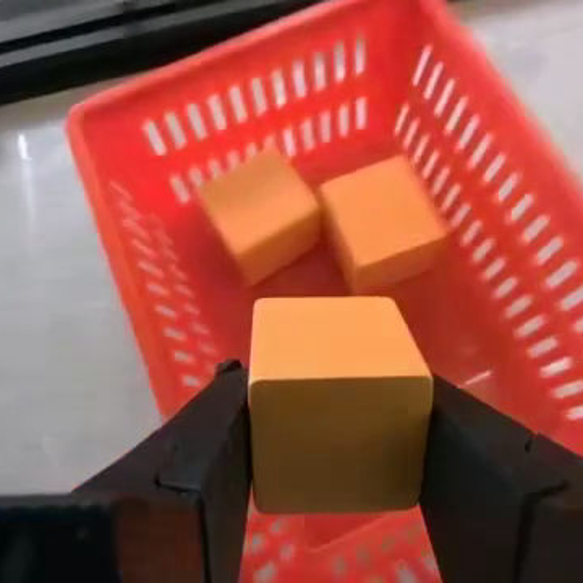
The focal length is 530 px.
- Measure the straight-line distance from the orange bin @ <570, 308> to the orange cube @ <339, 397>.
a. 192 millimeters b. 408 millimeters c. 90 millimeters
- c
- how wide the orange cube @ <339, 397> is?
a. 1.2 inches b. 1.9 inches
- a
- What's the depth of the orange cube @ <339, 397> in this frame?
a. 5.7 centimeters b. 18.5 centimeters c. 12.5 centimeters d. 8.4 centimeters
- d
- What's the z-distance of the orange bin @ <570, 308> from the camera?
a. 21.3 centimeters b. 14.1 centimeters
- b
